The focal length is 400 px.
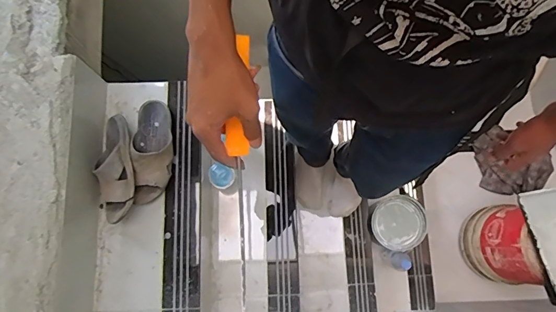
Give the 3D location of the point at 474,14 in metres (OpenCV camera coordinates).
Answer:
(0.165, -0.119, 0.333)

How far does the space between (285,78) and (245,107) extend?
0.196 m

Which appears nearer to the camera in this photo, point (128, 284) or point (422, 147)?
point (422, 147)

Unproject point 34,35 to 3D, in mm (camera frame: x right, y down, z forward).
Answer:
(-579, -287, 946)

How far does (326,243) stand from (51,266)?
0.867m

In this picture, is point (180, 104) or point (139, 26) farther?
point (139, 26)

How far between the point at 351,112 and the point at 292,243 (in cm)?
82.7

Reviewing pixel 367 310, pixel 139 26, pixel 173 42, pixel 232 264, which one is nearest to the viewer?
pixel 232 264

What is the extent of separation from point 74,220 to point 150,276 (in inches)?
9.86

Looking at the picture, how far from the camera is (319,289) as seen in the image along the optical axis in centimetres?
139.2

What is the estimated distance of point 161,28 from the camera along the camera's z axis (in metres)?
1.905

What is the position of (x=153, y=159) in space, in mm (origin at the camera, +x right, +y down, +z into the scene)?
(-322, 10, 1032)

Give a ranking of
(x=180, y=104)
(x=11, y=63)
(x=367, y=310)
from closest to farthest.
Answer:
(x=11, y=63)
(x=180, y=104)
(x=367, y=310)

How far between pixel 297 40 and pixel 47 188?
67.9 cm

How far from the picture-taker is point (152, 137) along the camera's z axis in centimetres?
107.9

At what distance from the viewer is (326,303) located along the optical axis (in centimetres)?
138.6

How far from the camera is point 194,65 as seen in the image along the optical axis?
15.80 inches

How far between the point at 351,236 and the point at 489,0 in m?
1.188

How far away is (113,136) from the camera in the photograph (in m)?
1.051

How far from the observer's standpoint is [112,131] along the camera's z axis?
3.457 feet

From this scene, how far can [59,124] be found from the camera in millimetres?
903

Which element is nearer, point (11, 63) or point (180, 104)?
point (11, 63)

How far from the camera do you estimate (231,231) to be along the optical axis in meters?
1.249
